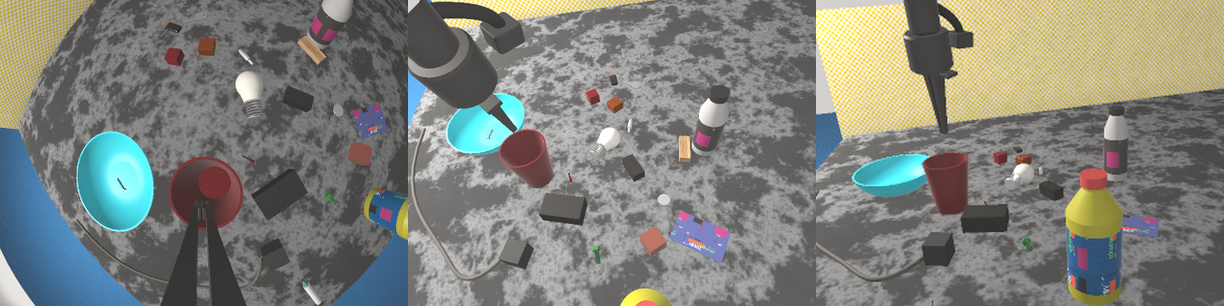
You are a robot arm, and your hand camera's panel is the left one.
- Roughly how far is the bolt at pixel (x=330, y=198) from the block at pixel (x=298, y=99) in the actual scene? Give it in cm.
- 16.9 centimetres
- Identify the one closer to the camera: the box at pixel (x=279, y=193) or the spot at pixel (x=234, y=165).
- The box at pixel (x=279, y=193)
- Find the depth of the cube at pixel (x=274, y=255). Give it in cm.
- 23.3 centimetres
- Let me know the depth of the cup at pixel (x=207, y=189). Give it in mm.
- 284 millimetres
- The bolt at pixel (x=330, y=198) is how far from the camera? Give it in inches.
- 9.6 inches
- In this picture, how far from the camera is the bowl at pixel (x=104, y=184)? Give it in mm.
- 316 millimetres
